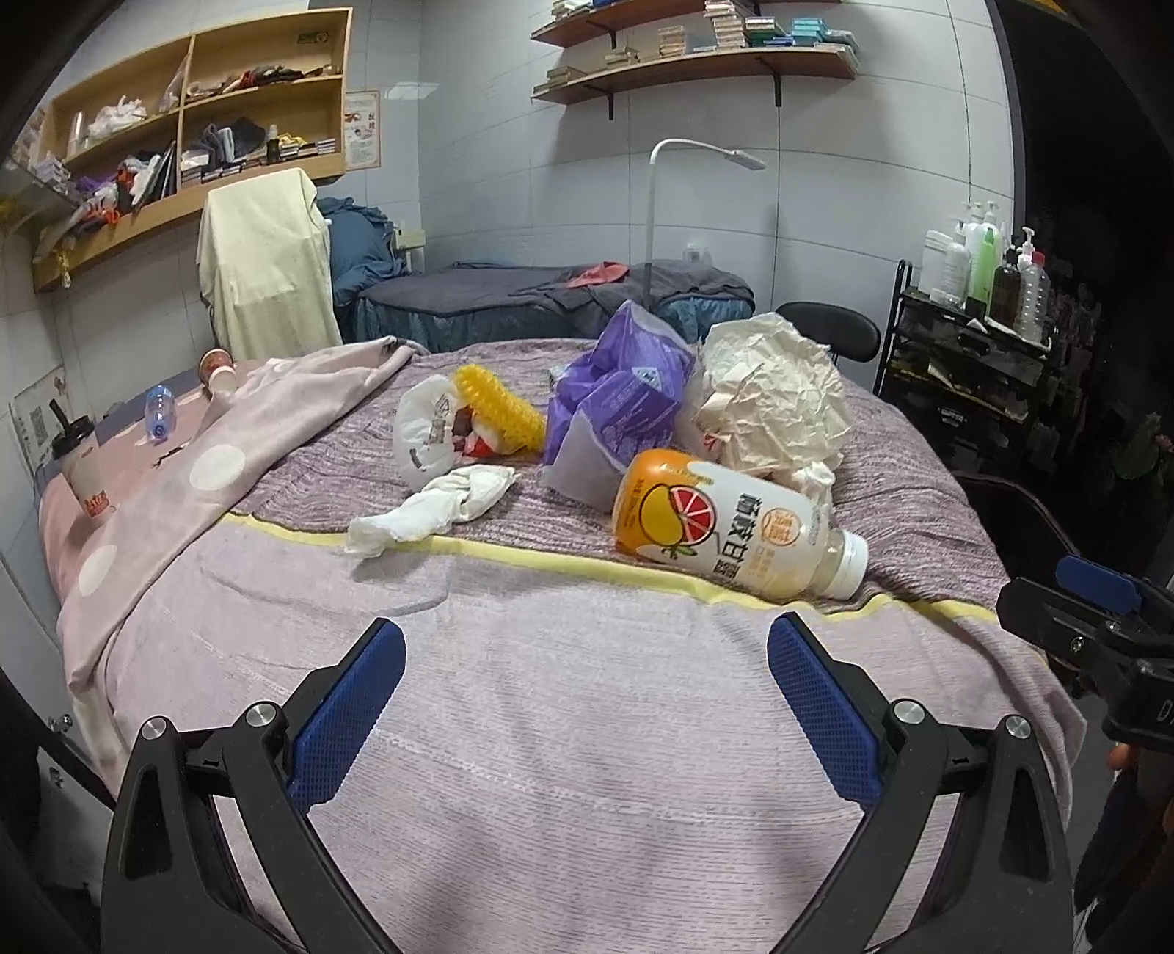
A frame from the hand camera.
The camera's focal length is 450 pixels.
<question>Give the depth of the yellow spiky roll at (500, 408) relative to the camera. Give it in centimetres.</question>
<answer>Approximately 32.8 centimetres.</answer>
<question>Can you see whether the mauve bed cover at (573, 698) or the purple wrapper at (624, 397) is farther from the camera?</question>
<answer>The purple wrapper.</answer>
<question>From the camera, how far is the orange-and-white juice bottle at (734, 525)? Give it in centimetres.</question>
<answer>Approximately 21.5 centimetres.</answer>
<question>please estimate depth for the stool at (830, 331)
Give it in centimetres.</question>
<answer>Approximately 99.0 centimetres.</answer>
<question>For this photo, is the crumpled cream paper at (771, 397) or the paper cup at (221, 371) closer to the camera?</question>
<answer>The crumpled cream paper.</answer>
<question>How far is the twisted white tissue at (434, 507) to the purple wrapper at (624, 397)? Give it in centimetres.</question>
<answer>Approximately 13.6 centimetres.</answer>
